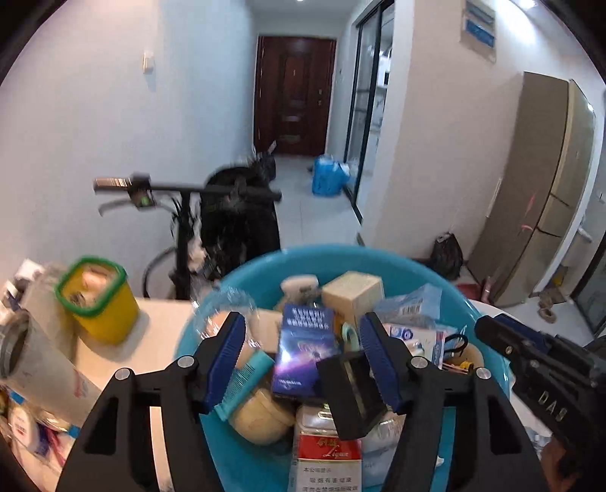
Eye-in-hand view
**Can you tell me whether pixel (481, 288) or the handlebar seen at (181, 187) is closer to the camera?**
the handlebar seen at (181, 187)

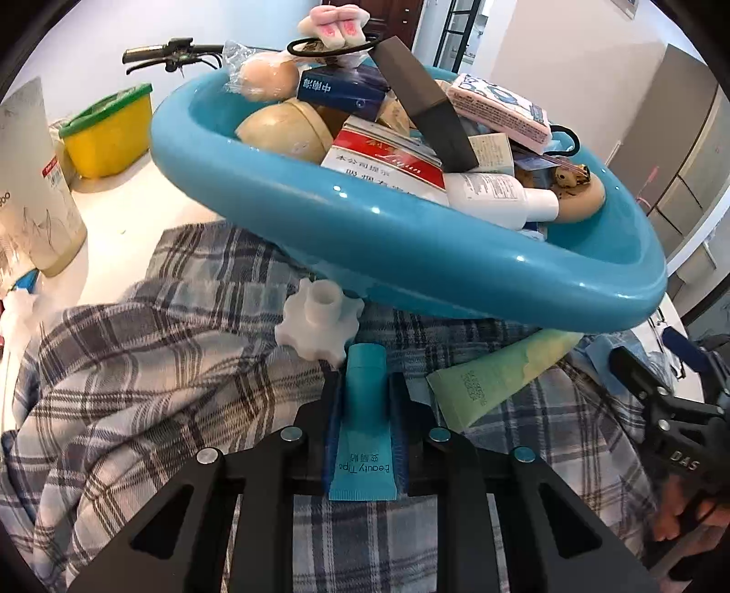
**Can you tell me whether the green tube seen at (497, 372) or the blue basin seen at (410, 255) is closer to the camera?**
the blue basin

